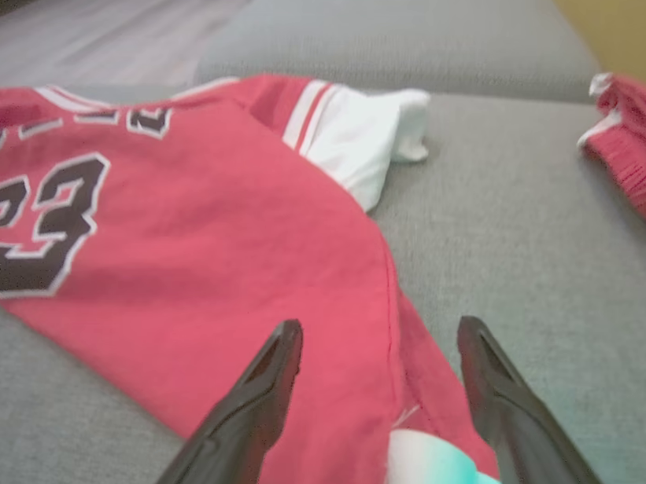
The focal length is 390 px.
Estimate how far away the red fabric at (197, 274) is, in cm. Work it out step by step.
Physical size ≈ 11.8 cm
Edge pixels: (115, 384), (291, 148)
Size in the image = √((291 − 115)² + (384 − 148)²) = 294 px
Depth = focal length × physical size / size in the image = 390 × 11.8 / 294 = 15.7 cm
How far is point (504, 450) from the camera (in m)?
0.07
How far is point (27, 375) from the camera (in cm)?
14.1
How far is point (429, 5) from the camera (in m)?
0.53
